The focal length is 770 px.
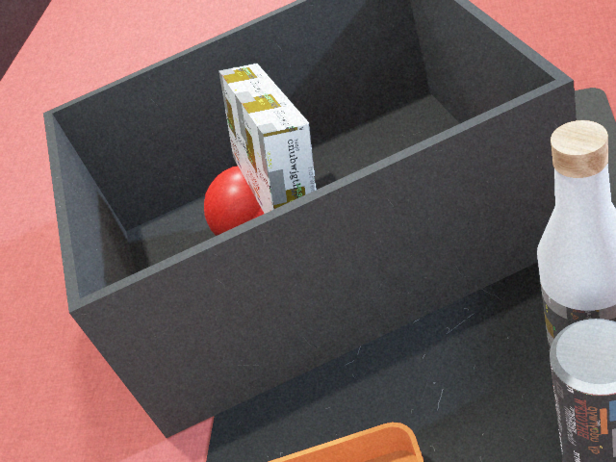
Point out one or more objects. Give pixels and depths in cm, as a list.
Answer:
- bottle (578, 231): 45.8 cm
- box (267, 138): 59.1 cm

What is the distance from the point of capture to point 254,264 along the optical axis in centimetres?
57.2

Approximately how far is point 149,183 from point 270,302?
303 mm

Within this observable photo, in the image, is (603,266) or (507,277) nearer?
(603,266)

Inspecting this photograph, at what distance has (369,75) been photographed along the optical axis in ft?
2.799

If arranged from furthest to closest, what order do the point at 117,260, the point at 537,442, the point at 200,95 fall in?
the point at 200,95 → the point at 117,260 → the point at 537,442

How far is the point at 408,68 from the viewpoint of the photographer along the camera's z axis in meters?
0.864

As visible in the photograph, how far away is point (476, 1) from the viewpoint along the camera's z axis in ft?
3.331

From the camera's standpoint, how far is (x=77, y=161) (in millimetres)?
777

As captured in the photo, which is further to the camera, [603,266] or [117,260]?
[117,260]

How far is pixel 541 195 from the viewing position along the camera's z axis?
62.7 centimetres

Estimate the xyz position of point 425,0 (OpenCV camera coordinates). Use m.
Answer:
(0.117, -0.229, 0.767)

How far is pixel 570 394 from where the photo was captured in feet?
1.452

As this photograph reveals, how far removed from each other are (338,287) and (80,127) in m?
0.337

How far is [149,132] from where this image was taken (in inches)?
31.80

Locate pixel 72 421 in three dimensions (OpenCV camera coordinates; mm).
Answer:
(-213, 172, 701)

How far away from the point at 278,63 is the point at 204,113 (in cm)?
9.4

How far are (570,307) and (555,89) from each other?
0.556ft
